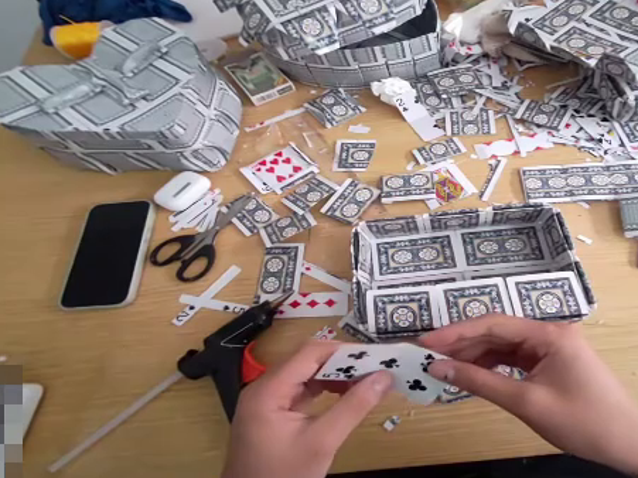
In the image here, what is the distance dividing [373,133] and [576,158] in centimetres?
23.6

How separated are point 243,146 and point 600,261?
1.425 feet

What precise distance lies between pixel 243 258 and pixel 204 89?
24.6 centimetres

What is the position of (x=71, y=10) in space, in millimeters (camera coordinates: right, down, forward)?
(-349, -439, 666)

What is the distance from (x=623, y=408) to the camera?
0.237 meters

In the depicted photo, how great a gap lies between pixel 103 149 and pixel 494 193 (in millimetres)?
422

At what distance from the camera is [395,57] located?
46.7 cm

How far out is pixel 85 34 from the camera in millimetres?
628

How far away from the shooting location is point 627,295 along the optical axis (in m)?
0.373

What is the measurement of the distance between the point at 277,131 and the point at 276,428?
16.00 inches

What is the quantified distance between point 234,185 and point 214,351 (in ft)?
0.759

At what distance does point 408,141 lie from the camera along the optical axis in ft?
1.615

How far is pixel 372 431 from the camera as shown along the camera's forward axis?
1.331ft

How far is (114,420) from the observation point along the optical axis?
18.62 inches

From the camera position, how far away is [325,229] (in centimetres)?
48.4

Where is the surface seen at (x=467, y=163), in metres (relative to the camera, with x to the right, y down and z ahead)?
(0.167, -0.112, 0.463)

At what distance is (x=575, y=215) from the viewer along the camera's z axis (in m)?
0.412

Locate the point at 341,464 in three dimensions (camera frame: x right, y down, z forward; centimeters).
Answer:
(2.5, 23.6, 40.2)
